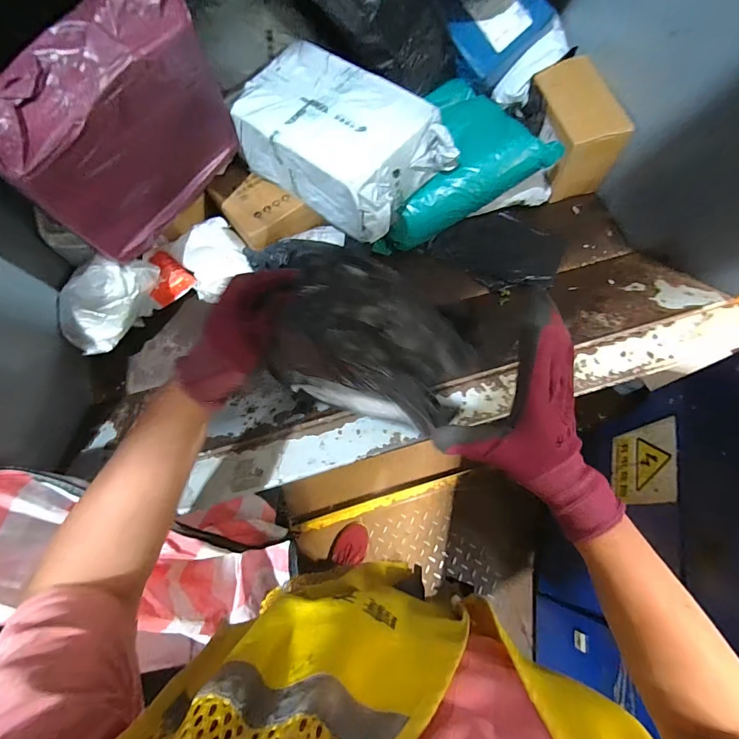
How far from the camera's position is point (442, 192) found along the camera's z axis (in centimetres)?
63.6

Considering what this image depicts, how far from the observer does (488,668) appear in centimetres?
25.7

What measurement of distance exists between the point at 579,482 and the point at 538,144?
0.530 meters

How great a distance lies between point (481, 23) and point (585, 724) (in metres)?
0.901

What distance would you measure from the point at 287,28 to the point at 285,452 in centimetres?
71.5

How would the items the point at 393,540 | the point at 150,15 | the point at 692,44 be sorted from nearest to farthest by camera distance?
the point at 150,15, the point at 692,44, the point at 393,540

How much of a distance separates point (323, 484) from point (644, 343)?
0.993m

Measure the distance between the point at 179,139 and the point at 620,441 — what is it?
0.967 metres

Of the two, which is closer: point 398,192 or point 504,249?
point 398,192

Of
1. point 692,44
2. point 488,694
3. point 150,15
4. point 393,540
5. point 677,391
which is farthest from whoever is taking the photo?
point 393,540

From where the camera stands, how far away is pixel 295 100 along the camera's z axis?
57.9 centimetres

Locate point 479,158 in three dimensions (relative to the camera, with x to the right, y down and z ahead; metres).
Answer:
(0.174, -0.333, 0.613)

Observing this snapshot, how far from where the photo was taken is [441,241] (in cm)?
71.0

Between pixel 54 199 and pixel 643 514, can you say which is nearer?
pixel 54 199

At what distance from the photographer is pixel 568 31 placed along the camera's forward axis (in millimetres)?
703

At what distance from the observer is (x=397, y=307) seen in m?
0.247

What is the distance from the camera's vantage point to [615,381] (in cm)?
52.6

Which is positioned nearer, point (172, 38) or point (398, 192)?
point (172, 38)

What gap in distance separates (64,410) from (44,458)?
7.0 cm

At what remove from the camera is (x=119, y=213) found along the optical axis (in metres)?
0.528

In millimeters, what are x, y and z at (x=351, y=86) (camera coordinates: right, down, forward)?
(-26, -421, 579)

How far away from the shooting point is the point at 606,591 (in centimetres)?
30.9

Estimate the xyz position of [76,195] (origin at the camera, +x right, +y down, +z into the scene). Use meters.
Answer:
(-0.350, -0.207, 0.464)
